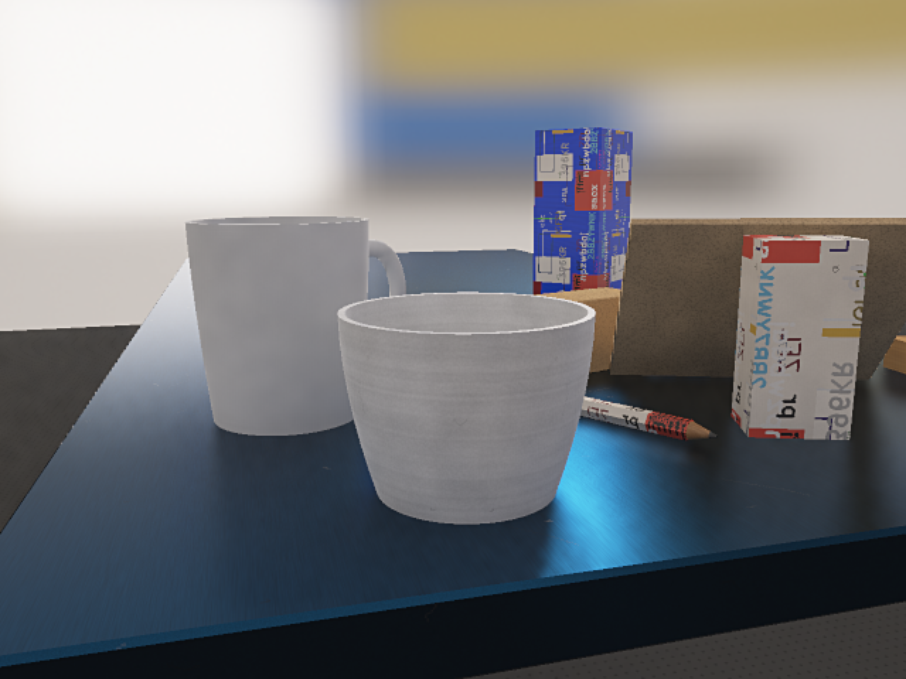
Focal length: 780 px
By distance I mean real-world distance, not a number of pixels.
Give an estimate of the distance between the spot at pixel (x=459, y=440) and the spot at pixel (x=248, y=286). 14.6 centimetres
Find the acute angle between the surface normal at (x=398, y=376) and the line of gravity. 84°
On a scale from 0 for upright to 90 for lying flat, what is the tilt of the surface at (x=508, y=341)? 2°
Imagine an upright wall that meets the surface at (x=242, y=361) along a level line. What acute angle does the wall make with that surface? 5°
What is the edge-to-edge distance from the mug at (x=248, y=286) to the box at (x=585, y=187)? 28.9 centimetres
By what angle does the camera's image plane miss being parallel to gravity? 11°
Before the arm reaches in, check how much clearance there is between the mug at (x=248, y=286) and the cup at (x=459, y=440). 4.5 centimetres
